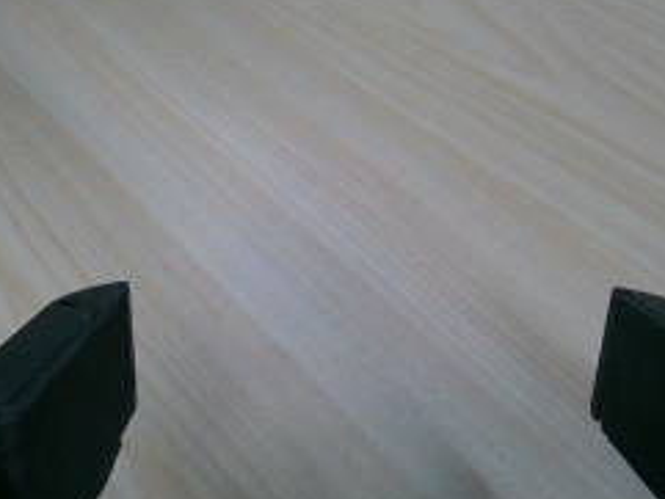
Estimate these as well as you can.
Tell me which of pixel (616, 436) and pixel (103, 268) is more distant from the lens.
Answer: pixel (103, 268)
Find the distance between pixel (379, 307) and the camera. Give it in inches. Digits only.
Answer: 5.8
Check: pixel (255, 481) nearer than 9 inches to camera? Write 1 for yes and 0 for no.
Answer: 1
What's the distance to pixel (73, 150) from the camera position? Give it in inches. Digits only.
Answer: 6.7
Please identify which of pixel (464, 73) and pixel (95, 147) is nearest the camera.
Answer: pixel (95, 147)
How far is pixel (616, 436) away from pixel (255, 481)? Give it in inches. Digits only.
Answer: 2.7
